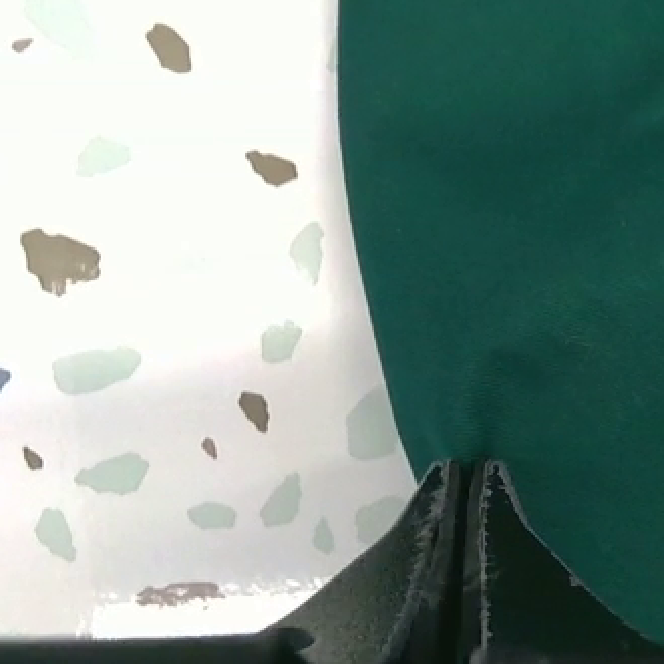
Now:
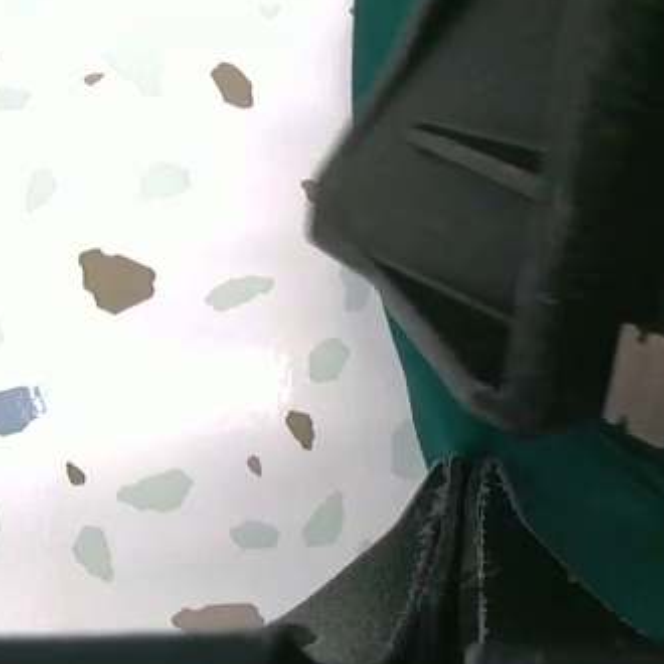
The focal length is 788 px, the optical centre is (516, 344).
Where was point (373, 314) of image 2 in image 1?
[325, 291]
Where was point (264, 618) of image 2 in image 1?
[228, 597]
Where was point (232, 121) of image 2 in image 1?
[170, 88]
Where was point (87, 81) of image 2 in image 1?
[16, 48]
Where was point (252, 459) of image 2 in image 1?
[207, 441]
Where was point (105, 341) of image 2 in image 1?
[53, 321]
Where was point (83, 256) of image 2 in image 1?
[25, 237]
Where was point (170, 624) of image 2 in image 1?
[136, 606]
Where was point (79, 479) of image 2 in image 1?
[37, 463]
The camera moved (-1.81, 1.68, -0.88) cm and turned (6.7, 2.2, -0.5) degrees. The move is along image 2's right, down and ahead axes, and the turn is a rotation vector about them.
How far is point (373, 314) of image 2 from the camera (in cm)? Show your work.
Same point in image 1: (325, 291)
Lens distortion: small
Corrected for the turn = (325, 291) rotated by (-6.7, -2.2, 0.5) degrees = (293, 381)
Disparity in x = 293 - 373 = -80 px
Pixels from centre = 293 - 516 = -223 px
Depth = (focal length × move right - pixels from centre × move ahead) / disparity = (788 × (-1.81) - (-223) × (-0.88)) / (-80) = (-1426.28 - 196.24) / (-80) = -1622.52 / (-80) = 20.3 cm
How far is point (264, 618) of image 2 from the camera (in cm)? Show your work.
Same point in image 1: (228, 597)
Lens distortion: small
Corrected for the turn = (228, 597) rotated by (-6.7, -2.2, 0.5) degrees = (176, 705)
Disparity in x = 176 - 264 = -88 px
Pixels from centre = 176 - 516 = -340 px
Depth = (focal length × move right - pixels from centre × move ahead) / disparity = (788 × (-1.81) - (-340) × (-0.88)) / (-88) = (-1426.28 - 299.2) / (-88) = -1725.48 / (-88) = 19.6 cm
